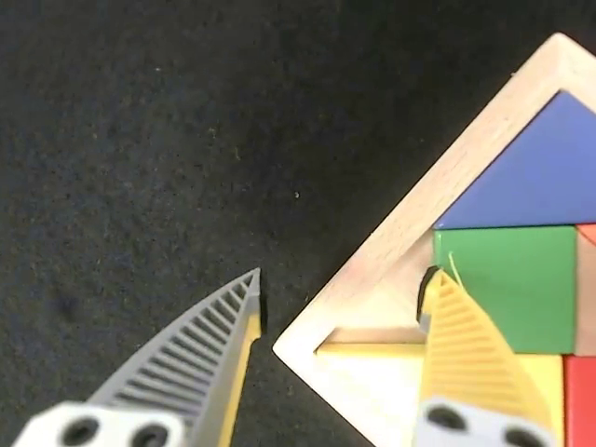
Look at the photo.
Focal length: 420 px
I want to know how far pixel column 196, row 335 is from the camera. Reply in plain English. The range from the camera to pixel column 196, row 335 is 9.7 cm.
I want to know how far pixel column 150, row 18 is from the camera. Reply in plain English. The range from the camera to pixel column 150, row 18 is 13.9 cm.
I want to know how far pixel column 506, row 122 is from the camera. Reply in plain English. The range from the camera to pixel column 506, row 122 is 11.8 cm.
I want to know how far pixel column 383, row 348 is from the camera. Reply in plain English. The range from the camera to pixel column 383, row 348 is 13.6 cm.
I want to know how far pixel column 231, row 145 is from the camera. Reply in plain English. The range from the camera to pixel column 231, row 145 is 13.9 cm.
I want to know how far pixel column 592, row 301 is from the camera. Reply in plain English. The range from the camera to pixel column 592, row 301 is 11.7 cm.
